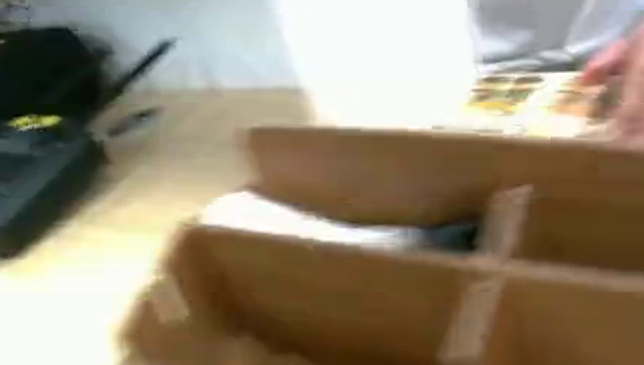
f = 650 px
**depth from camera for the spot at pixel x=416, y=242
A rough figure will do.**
around 8 in

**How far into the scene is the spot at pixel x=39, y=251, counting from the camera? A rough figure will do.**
around 19 in

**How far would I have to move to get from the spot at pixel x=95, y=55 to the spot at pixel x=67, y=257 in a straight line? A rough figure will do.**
around 14 in

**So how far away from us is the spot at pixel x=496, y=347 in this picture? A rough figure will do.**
around 6 in

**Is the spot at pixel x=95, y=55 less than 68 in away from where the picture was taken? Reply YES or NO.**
YES

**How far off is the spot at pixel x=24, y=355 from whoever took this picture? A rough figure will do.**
around 15 in

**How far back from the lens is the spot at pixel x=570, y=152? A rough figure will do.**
around 7 in

